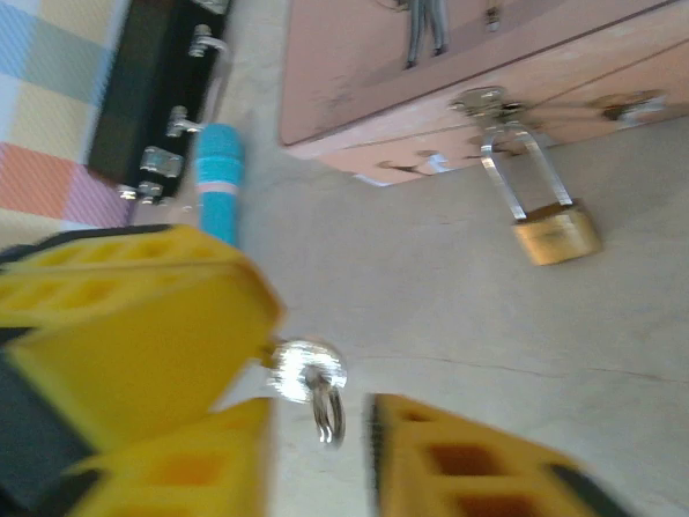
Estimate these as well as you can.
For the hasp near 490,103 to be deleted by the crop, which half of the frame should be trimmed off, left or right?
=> right
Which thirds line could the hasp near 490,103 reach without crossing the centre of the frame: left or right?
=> right
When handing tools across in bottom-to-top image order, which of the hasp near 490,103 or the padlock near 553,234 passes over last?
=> the hasp
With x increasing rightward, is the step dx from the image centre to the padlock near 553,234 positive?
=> yes
